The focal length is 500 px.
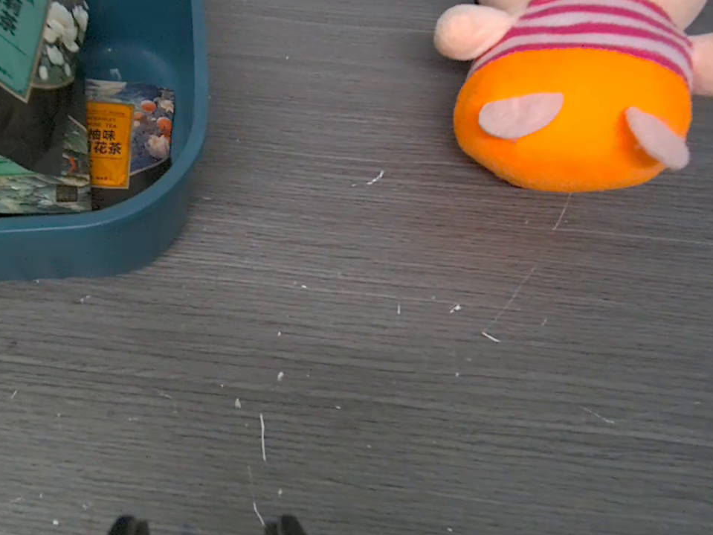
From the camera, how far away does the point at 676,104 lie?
0.786 ft

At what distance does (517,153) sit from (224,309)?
14.5 cm

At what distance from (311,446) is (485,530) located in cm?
6.8

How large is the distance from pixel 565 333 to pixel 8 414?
241mm

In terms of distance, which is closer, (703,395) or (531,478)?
(531,478)

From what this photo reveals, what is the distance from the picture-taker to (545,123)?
234 millimetres

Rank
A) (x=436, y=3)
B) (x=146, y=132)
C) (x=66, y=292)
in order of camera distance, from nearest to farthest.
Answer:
1. (x=66, y=292)
2. (x=146, y=132)
3. (x=436, y=3)

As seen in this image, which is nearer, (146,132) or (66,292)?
(66,292)

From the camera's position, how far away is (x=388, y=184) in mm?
266

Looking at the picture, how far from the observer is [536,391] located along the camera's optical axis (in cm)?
23.7

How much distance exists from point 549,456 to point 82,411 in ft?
0.616

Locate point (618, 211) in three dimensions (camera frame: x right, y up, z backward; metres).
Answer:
(0.122, 0.026, -0.290)

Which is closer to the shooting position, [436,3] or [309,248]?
[309,248]

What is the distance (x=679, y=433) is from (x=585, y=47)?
151mm

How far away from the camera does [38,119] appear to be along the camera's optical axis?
0.170 metres

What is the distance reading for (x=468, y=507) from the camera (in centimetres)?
21.0

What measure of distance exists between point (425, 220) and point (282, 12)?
0.510ft

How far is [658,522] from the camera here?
0.225 meters

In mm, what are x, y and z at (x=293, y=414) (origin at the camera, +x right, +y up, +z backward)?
(-27, -56, -207)

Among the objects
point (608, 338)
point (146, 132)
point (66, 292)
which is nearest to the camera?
point (66, 292)

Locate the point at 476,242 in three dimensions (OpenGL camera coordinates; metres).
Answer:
(0.053, 0.011, -0.263)

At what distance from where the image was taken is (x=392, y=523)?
0.200 meters

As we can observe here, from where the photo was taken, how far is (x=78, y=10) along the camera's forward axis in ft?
0.604
